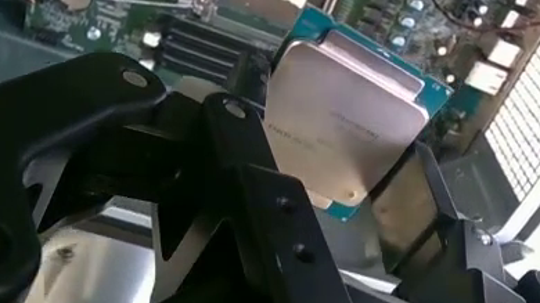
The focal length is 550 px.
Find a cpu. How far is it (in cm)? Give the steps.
Pixel: (337, 121)
Edge pixels: (271, 77), (399, 155)
Size in pixels = √((399 - 271)² + (155 - 77)²) = 150 px
True size ≈ 4.1 cm
Distance from the camera = focal length × true size / size in pixels = 550 × 4.1 / 150 = 15.0 cm
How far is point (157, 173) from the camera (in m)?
0.103
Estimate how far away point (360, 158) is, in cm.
14.9
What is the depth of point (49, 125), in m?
0.081
